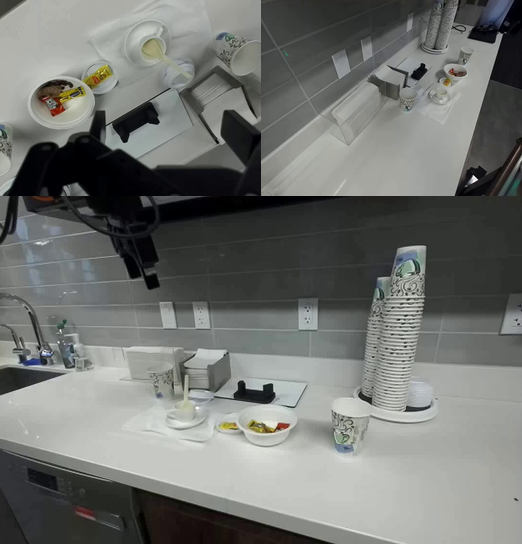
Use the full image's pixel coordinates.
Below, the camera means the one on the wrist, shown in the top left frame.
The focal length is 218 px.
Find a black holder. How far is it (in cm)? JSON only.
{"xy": [137, 120], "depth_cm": 63.8}
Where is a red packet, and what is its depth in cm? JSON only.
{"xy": [53, 105], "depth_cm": 53.5}
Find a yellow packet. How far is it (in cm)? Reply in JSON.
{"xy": [72, 94], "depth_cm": 53.9}
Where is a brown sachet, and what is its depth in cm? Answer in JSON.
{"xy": [50, 91], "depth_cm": 52.0}
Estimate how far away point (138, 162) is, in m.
0.09
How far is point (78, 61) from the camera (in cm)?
52.2
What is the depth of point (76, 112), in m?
0.56
